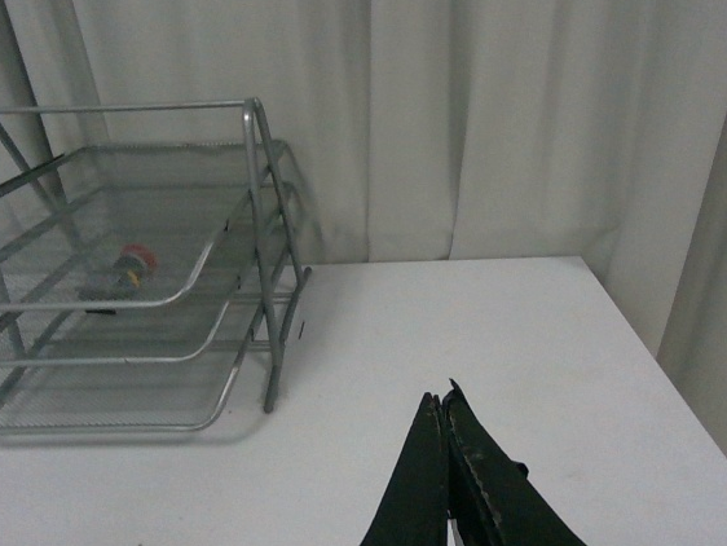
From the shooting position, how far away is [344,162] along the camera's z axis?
64.9 cm

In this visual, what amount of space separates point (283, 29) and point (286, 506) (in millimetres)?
478

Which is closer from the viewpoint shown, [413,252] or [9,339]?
[9,339]

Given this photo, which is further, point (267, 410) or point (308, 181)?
point (308, 181)

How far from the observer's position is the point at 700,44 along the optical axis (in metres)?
0.526

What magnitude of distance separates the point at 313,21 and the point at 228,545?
50.9cm

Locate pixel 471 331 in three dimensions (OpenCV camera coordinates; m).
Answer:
(0.124, 0.068, 0.586)

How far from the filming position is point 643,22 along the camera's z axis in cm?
56.1

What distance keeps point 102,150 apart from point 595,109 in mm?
600

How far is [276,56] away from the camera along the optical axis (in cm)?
58.0

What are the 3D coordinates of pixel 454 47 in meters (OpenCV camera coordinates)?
(0.102, -0.253, 0.580)

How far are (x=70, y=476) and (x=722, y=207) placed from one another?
2.481ft

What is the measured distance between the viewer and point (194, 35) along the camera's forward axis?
57.2 centimetres

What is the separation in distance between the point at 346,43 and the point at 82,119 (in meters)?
0.328

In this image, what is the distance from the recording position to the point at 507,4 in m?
0.550

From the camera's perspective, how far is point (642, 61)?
580 millimetres

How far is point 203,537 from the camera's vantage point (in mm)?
381

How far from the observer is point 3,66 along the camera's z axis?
59.2 centimetres

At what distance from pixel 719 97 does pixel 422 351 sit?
1.356ft

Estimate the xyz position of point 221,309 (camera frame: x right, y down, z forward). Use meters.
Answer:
(-0.123, 0.032, 0.452)

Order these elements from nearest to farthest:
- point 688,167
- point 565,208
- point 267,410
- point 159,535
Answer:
point 159,535 < point 267,410 < point 688,167 < point 565,208

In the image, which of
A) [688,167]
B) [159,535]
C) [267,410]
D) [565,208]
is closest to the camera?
[159,535]

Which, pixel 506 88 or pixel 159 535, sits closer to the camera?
pixel 159 535
